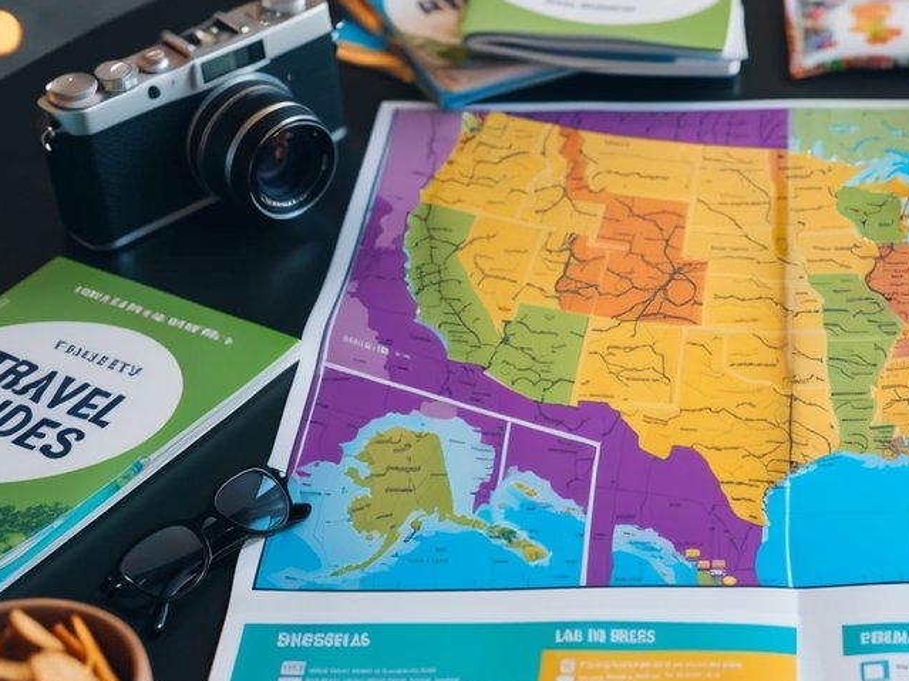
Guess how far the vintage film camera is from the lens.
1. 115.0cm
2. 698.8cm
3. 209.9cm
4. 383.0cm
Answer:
1
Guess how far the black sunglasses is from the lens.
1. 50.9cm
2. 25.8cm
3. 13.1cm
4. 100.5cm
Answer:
4
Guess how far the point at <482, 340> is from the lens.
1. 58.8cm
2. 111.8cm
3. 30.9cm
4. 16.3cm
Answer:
2
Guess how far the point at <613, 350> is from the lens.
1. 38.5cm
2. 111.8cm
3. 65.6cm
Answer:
2
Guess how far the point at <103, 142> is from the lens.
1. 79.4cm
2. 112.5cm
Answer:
2
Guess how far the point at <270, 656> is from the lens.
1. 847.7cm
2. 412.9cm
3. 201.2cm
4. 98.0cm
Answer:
4
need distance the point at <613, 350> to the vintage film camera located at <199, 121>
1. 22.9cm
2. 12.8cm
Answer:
1
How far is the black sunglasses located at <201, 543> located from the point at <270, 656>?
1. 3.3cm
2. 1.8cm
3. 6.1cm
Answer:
3
